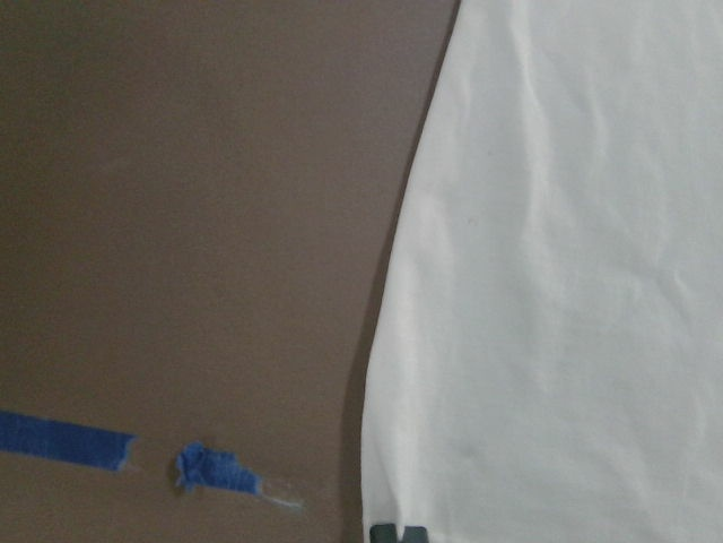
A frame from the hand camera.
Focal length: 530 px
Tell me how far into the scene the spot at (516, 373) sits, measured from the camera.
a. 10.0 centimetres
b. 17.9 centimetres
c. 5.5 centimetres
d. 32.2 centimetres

b.

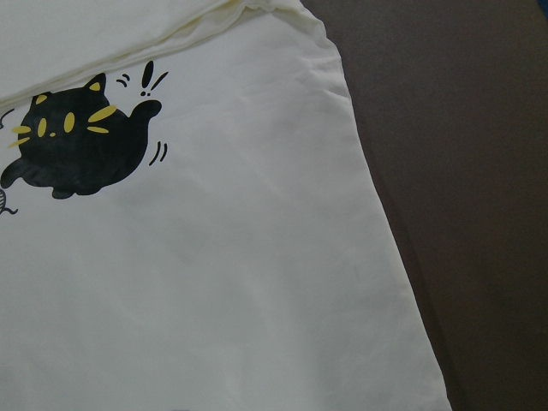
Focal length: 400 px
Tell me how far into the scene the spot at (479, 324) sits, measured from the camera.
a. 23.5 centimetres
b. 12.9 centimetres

a.

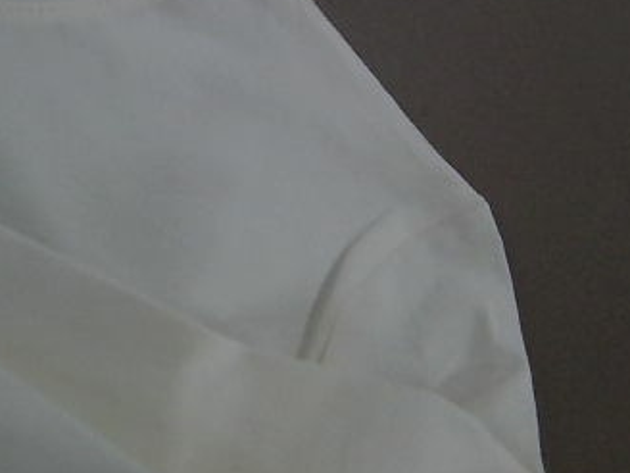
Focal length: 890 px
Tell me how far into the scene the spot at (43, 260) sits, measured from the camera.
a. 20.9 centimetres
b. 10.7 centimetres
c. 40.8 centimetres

a.

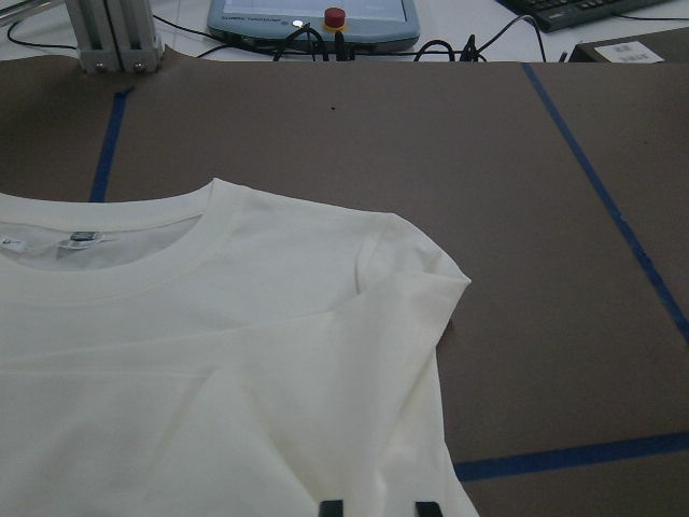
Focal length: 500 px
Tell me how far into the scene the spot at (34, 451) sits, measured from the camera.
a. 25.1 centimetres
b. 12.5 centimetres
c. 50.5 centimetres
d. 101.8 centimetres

a.

